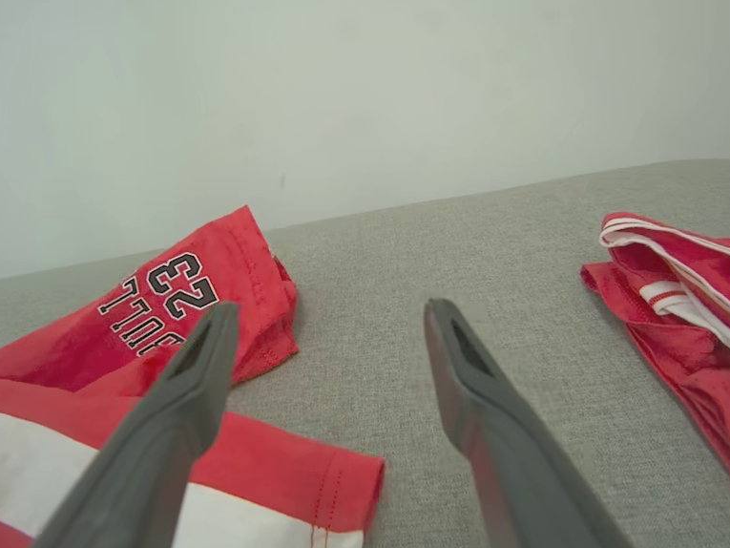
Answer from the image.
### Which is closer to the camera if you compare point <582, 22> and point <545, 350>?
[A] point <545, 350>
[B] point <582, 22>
[A] point <545, 350>

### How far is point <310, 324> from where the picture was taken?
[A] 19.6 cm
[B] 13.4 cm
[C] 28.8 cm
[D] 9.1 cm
[C] 28.8 cm

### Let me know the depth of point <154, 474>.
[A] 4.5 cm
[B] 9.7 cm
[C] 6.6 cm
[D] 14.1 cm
[C] 6.6 cm

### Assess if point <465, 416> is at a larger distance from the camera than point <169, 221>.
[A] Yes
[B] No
[B] No

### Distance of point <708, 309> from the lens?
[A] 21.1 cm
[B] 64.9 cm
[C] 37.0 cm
[A] 21.1 cm

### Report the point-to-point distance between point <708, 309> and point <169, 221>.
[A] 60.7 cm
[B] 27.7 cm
[A] 60.7 cm

